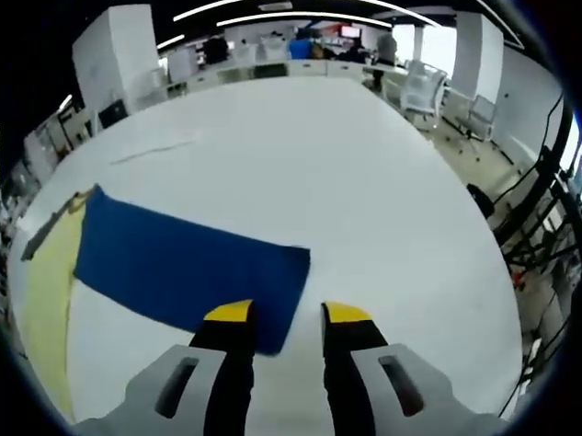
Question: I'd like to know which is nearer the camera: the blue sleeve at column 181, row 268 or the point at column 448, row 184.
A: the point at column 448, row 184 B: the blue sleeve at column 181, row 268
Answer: B

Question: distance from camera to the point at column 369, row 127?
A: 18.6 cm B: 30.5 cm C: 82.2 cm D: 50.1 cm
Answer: B

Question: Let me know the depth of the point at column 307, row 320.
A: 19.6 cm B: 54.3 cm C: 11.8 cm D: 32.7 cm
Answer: C

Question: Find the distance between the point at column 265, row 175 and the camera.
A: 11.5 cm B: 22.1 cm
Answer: B

